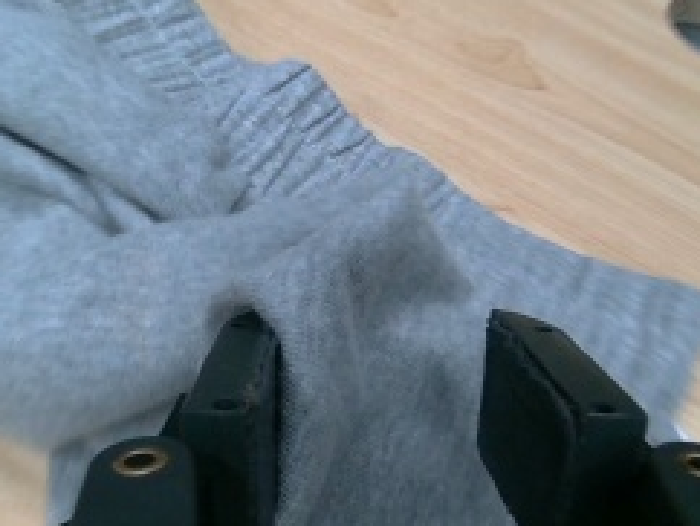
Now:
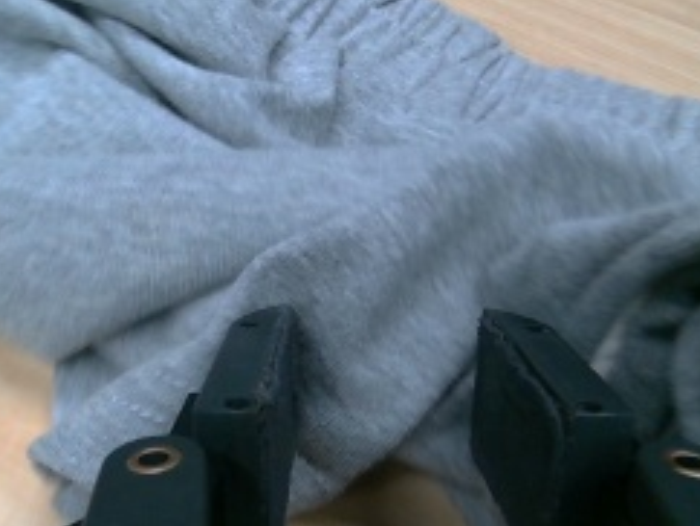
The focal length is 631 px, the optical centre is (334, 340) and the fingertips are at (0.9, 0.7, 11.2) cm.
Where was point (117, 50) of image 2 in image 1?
[100, 205]
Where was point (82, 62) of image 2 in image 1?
[72, 212]
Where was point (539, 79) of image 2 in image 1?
[471, 228]
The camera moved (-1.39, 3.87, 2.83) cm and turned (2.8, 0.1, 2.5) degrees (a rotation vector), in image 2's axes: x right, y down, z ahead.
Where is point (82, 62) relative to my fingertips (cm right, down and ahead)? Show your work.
Same point in image 1: (72, 212)
Lens distortion: small
Corrected for the turn = (72, 212) rotated by (-2.8, -0.1, -2.5) degrees = (68, 255)
Parallax in y = 255 - 62 = 193 px
Pixels from centre = 255 - 340 = -85 px
Depth = (focal length * move down - pixels from centre * move ahead) / parallax = (631 * 3.87 - (-85) * 2.83) / 193 = (2441.97 - (-240.55)) / 193 = 2682.52 / 193 = 13.9 cm
Right of the camera = (x - centre x) * depth / focal length = (82 - 334) * 13.9 / 631 = -5.6 cm
Down from the camera = (y - centre y) * depth / focal length = (62 - 340) * 13.9 / 631 = -6.1 cm
From the fingertips = (right, down, depth) - fingertips = (-5.6, -6.1, 13.9) - (0.9, 0.7, 11.2) = (-6.5, -6.8, 2.7) cm
Between the fingers? no
